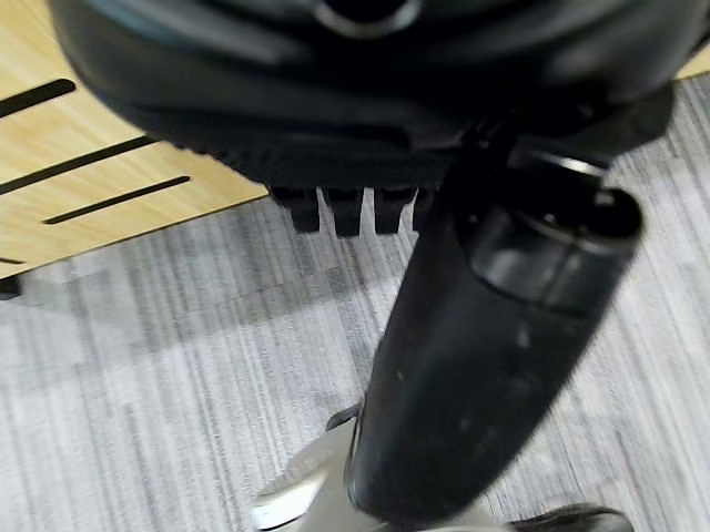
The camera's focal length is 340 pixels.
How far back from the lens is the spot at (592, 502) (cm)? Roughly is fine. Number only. 56
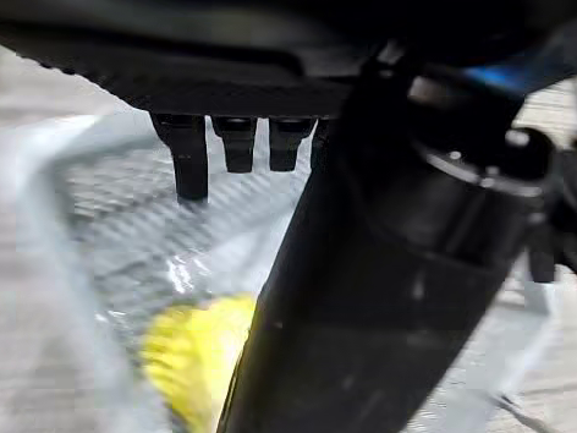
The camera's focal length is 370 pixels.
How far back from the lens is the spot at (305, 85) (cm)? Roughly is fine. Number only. 7
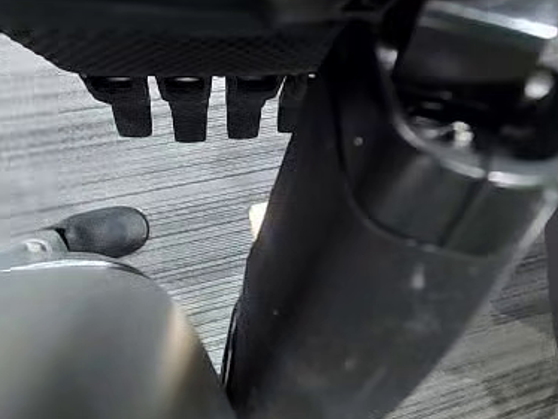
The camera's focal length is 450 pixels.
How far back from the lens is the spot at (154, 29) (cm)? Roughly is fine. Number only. 6
